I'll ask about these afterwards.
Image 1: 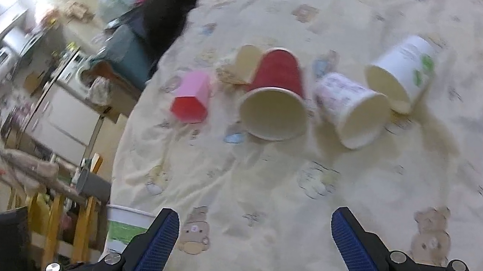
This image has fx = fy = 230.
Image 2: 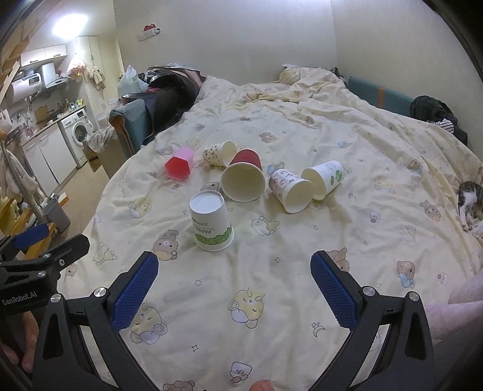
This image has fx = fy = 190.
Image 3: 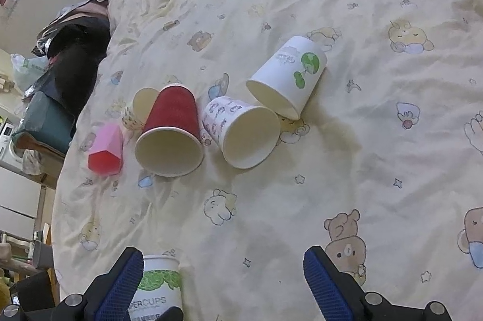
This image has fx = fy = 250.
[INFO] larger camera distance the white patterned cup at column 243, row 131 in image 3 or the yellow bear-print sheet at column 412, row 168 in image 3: The white patterned cup.
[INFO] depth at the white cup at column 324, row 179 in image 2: 12 inches.
